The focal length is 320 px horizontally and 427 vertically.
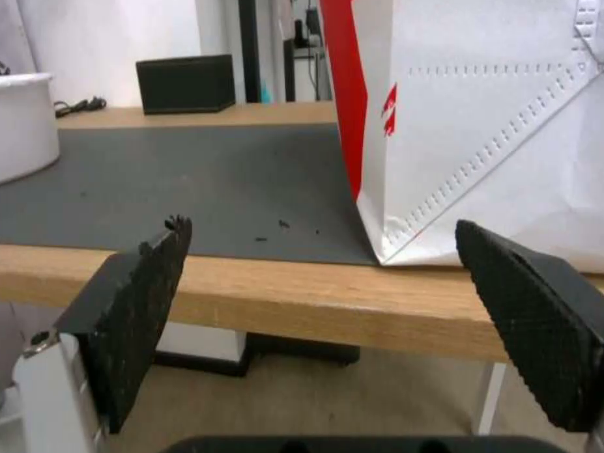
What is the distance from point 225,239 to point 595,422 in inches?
10.39

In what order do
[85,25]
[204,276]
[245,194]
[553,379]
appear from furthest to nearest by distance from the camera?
[85,25], [245,194], [204,276], [553,379]

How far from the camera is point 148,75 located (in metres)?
0.769

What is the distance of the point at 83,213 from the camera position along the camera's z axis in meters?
0.361

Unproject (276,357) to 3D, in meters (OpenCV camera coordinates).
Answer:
(-0.106, 0.407, 1.307)

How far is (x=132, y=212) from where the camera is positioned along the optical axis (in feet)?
1.168

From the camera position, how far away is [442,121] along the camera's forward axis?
20.9 centimetres

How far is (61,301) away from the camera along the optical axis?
0.274 m

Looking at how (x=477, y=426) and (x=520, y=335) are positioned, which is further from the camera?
(x=477, y=426)

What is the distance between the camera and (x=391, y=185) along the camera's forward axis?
0.744 ft

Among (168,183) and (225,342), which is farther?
(225,342)

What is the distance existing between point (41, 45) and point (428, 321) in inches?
47.60

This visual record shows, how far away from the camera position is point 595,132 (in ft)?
0.642

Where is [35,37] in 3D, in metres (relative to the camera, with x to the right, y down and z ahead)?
(-0.790, -0.422, 0.929)

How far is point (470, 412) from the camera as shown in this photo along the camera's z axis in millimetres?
1085

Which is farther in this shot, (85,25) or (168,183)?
(85,25)

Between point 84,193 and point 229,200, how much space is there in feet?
0.666

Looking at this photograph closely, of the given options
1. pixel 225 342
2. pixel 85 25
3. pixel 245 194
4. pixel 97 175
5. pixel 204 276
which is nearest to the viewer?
pixel 204 276

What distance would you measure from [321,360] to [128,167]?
3.293 feet

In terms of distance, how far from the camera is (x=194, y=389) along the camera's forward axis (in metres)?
1.214

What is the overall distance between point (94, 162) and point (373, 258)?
475 millimetres

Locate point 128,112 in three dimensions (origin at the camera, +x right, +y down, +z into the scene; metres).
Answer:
(-0.474, -0.234, 0.860)

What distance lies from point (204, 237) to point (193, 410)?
3.369 ft
